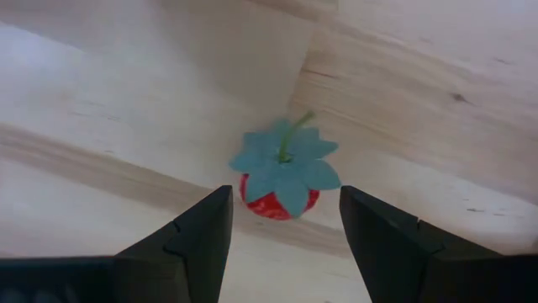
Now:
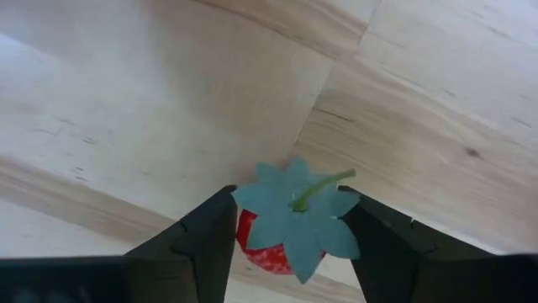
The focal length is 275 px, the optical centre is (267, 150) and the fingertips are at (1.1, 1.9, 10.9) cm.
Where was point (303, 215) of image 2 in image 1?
[288, 164]
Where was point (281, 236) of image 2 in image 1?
[271, 185]
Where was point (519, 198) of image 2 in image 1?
[512, 138]
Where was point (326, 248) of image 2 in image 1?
[313, 186]
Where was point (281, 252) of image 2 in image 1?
[274, 199]
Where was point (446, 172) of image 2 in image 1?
[437, 120]
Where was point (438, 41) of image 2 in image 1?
out of view
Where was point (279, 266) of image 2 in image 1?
[278, 211]
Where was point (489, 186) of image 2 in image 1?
[479, 129]
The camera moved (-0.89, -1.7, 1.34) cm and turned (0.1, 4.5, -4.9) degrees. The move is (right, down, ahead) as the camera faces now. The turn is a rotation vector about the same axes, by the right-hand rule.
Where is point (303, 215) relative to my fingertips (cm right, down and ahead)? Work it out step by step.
Match in image 1: (288, 164)
Lens distortion: small
Corrected for the turn = (288, 164) rotated by (-0.1, -4.5, 4.9) degrees = (265, 165)
Parallax in y = 165 − 215 = -50 px
Pixels from centre = 165 − 150 = 15 px
Depth = (focal length × move down − pixels from centre × move ahead) ÷ parallax = (275 × (-1.7) − 15 × 1.34) ÷ (-50) = (-467.5 − 20.1) ÷ (-50) = -487.6 ÷ (-50) = 9.8 cm
Right of the camera = (x − centre x) × depth ÷ focal length = (303 − 267) × 9.8 ÷ 275 = 1.3 cm
Down from the camera = (y − centre y) × depth ÷ focal length = (215 − 150) × 9.8 ÷ 275 = 2.3 cm
Offset = (right, down, depth) − fingertips = (1.3, 2.3, 9.8) − (1.1, 1.9, 10.9) = (0.2, 0.4, -1.1) cm
Is that point where the fingertips would close? yes
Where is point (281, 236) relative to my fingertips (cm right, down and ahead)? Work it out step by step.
Match in image 1: (271, 185)
Lens distortion: small
Corrected for the turn = (271, 185) rotated by (-0.1, -4.5, 4.9) degrees = (246, 185)
Parallax in y = 185 − 236 = -51 px
Pixels from centre = 185 − 150 = 35 px
Depth = (focal length × move down − pixels from centre × move ahead) ÷ parallax = (275 × (-1.7) − 35 × 1.34) ÷ (-51) = (-467.5 − 46.9) ÷ (-51) = -514.4 ÷ (-51) = 10.1 cm
Right of the camera = (x − centre x) × depth ÷ focal length = (281 − 267) × 10.1 ÷ 275 = 0.5 cm
Down from the camera = (y − centre y) × depth ÷ focal length = (236 − 150) × 10.1 ÷ 275 = 3.2 cm
Offset = (right, down, depth) − fingertips = (0.5, 3.2, 10.1) − (1.1, 1.9, 10.9) = (-0.6, 1.3, -0.8) cm
Is that point where the fingertips would close? yes
